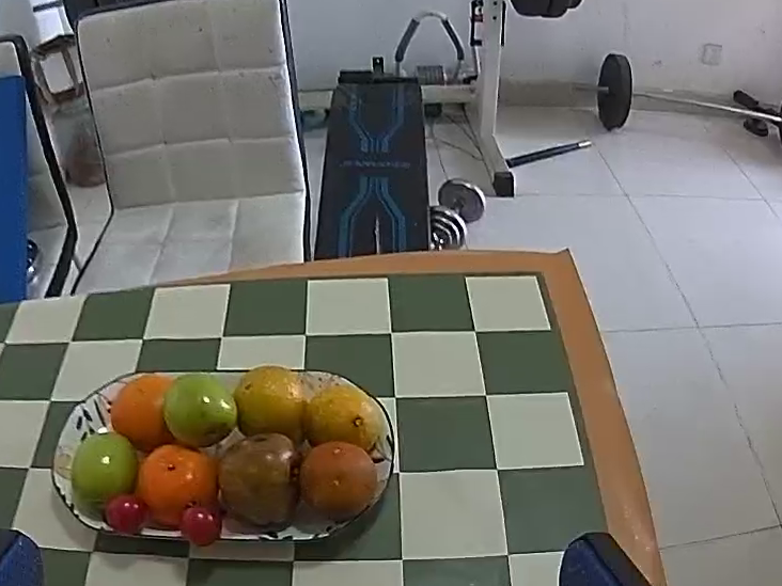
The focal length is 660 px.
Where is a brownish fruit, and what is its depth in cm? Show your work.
Pixel: (259, 478)
Edges: (259, 434), (259, 527)
Size in pixels = 527 - 434 = 93 px
Real size ≈ 6.7 cm
Depth = focal length · real size / size in pixels = 660 · 6.7 / 93 = 47.5 cm
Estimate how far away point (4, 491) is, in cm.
53.1
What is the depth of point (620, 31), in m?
2.06
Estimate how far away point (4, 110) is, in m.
1.07
